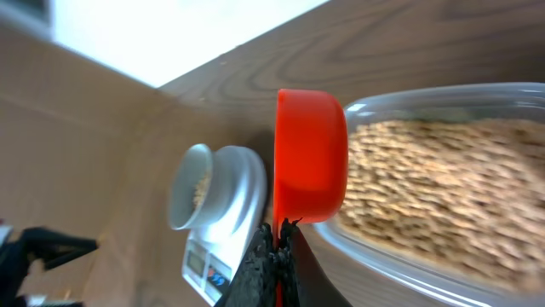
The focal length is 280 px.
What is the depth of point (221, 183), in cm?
35.5
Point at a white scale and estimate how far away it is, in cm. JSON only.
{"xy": [218, 241], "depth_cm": 38.0}
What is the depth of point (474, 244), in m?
0.15
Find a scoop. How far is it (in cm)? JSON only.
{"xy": [311, 139], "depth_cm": 10.0}
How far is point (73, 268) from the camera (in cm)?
96.8
